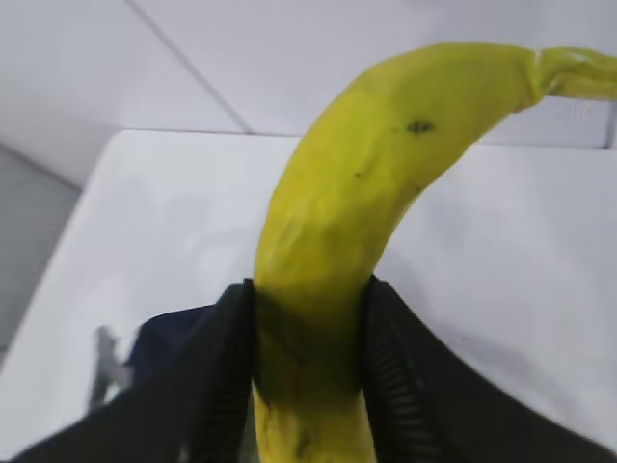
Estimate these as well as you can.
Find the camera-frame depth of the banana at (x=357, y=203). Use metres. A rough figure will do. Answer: 0.10 metres
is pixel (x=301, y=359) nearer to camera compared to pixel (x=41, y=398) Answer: Yes
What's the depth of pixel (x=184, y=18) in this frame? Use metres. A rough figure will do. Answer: 0.44 metres
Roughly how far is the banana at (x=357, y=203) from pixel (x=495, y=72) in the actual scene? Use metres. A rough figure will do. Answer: 0.04 metres
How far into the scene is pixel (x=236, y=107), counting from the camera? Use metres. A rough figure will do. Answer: 0.57 metres
